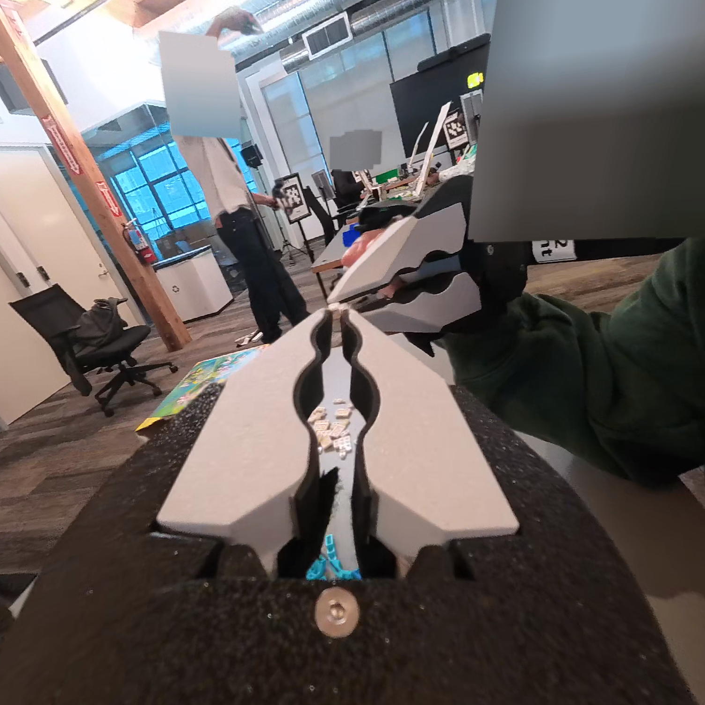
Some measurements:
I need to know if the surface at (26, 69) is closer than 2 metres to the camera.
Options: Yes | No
No
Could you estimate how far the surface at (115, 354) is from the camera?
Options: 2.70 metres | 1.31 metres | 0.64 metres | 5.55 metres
2.70 metres
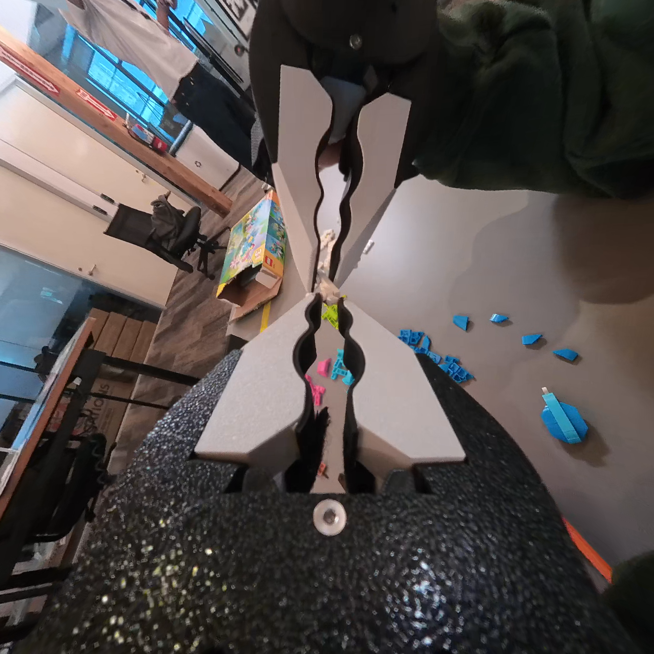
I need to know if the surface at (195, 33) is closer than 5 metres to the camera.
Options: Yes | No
Yes
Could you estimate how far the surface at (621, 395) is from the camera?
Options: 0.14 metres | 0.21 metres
0.21 metres
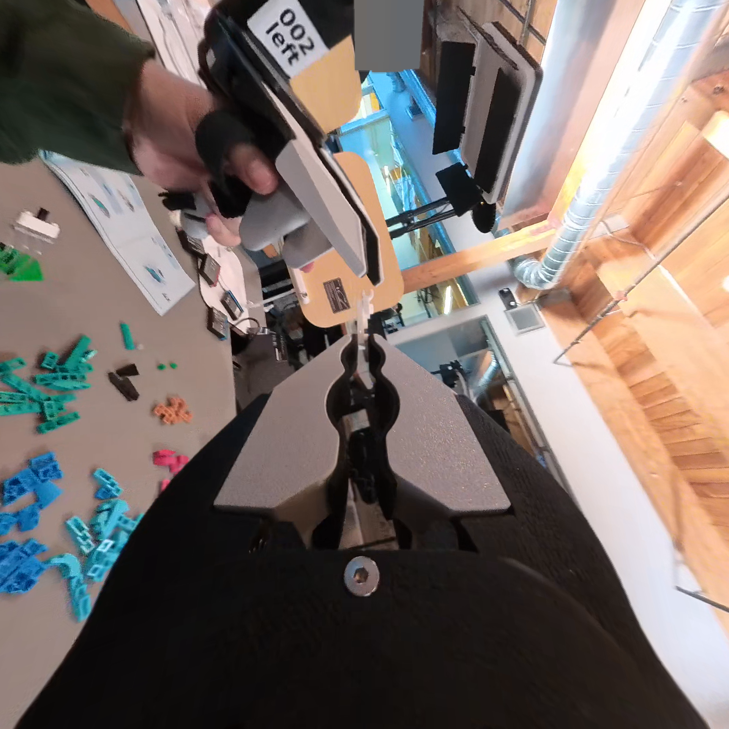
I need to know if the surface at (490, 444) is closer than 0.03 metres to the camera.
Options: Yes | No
No
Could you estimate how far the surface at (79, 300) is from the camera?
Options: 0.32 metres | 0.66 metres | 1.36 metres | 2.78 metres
0.32 metres
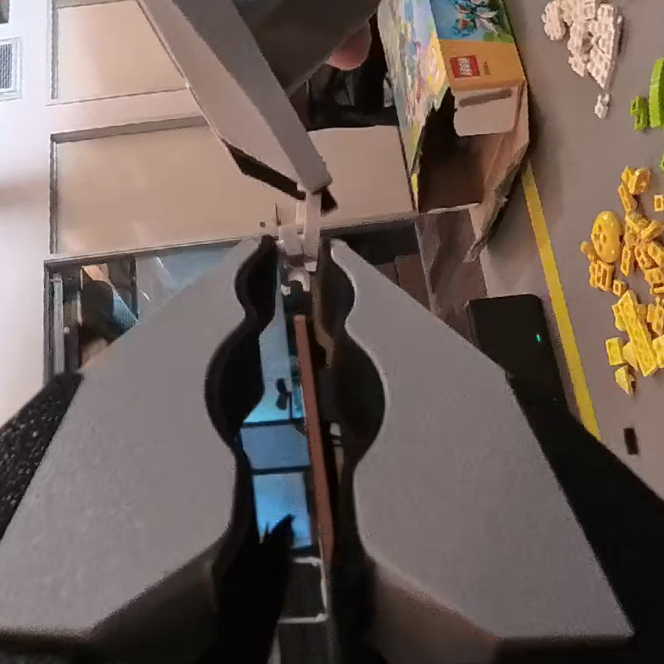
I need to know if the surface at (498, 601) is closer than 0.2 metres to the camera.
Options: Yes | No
Yes
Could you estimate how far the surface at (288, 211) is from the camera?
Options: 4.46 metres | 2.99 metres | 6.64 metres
4.46 metres
